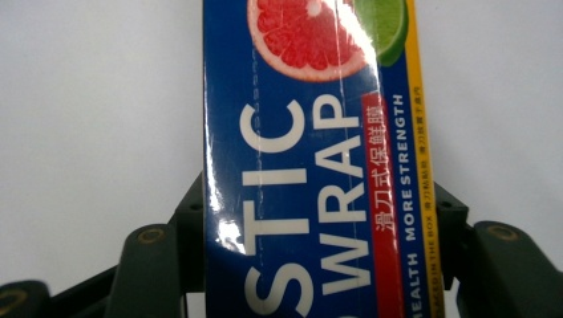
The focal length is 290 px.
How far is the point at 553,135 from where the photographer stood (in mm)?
125

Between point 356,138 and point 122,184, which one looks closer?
point 356,138

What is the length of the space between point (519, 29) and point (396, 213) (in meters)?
0.131

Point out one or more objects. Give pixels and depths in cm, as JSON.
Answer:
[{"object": "shiny box", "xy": [312, 166], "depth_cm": 5.9}]

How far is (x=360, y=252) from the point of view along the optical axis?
0.058m

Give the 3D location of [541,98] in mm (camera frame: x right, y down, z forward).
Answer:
(115, -27, 127)

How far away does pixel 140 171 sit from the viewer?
0.121 metres

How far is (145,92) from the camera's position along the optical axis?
4.89 inches

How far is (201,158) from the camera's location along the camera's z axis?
0.122m

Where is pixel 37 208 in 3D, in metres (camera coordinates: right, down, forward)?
(-0.101, 0.021, 0.119)

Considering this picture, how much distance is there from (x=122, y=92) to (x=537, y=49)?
0.184 m

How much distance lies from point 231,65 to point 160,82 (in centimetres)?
7.8

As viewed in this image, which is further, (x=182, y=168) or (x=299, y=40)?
(x=182, y=168)

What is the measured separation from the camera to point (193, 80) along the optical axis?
0.411 feet

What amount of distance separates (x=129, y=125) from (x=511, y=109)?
166mm

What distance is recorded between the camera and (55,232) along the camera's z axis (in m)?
0.118

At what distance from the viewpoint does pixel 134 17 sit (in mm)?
127
